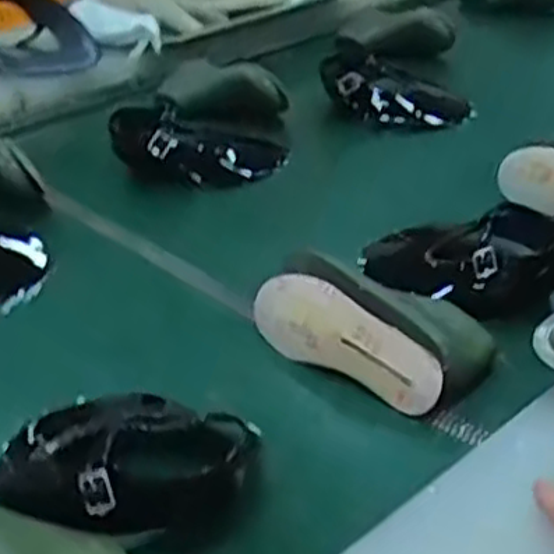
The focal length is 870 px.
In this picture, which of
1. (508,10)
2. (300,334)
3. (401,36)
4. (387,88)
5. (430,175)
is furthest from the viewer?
(508,10)

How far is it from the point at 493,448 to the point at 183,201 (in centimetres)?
58.9

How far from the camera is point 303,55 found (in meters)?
1.44

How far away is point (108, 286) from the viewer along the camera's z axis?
0.83m

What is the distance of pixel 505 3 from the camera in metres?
1.56

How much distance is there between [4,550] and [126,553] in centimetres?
6.8

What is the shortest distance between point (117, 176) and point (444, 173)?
0.38m

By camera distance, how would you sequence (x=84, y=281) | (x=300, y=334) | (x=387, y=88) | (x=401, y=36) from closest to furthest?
(x=300, y=334)
(x=84, y=281)
(x=387, y=88)
(x=401, y=36)

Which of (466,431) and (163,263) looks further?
(163,263)

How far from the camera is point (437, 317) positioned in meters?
0.66

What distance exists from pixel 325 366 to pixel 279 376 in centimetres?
3.8

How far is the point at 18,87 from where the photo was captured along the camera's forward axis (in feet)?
3.87

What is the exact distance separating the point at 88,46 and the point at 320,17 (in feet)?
1.13

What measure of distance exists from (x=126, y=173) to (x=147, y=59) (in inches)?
11.15

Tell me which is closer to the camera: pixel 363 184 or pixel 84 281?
pixel 84 281

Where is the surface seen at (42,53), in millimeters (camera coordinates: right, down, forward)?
(-330, -314, 1331)

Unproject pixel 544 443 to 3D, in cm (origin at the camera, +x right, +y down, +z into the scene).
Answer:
(16.5, 10.2, 51.6)

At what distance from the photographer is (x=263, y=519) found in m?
0.55

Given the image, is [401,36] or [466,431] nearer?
[466,431]

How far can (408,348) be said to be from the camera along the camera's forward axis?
0.64m

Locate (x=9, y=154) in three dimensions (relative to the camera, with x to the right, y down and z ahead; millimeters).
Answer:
(-272, -123, 951)

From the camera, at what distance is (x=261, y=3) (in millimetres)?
1398

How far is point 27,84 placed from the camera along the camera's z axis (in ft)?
3.87
